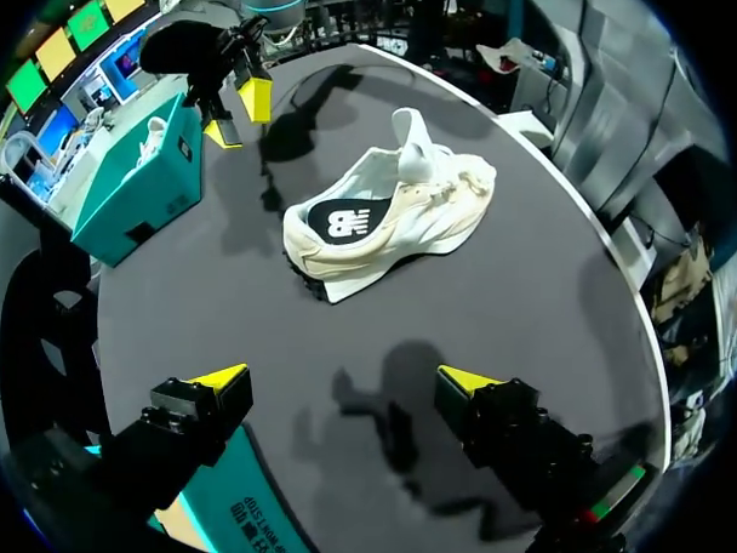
point (443, 275) observed depth (mm): 305
point (342, 131) camera range (mm): 432
lens-to-point (361, 368) distance (mm): 271
